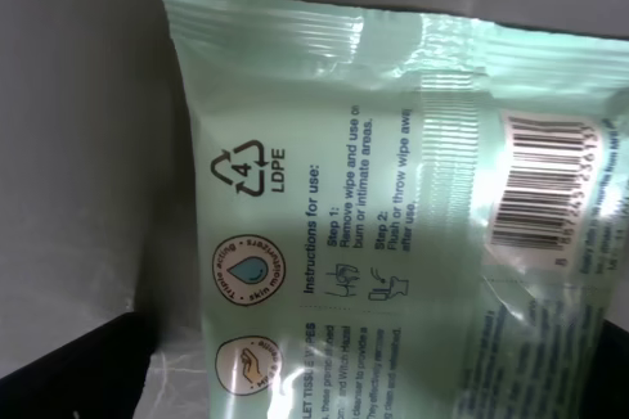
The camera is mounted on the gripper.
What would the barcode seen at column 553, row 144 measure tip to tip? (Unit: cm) Best guess, 2.7 cm.
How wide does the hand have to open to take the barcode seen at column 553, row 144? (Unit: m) Close to 0.015 m.
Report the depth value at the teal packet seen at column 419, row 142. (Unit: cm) 7.0 cm from the camera.
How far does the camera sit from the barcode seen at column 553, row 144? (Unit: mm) Roughly 72 mm from the viewpoint.
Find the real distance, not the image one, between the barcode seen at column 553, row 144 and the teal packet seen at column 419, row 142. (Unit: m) About 0.024 m apart.
